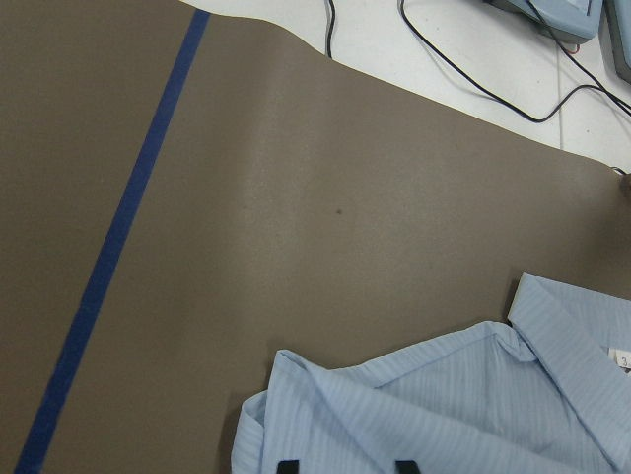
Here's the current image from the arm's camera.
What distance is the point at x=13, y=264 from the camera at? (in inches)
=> roughly 8.9in
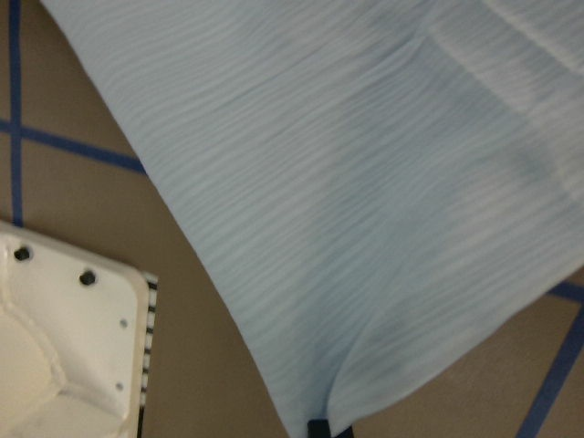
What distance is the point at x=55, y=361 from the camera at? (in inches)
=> roughly 14.0in
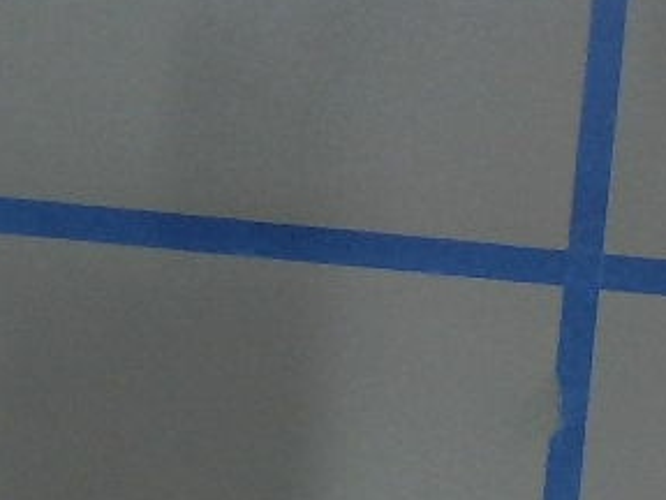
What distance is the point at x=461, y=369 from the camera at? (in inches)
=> roughly 11.7in
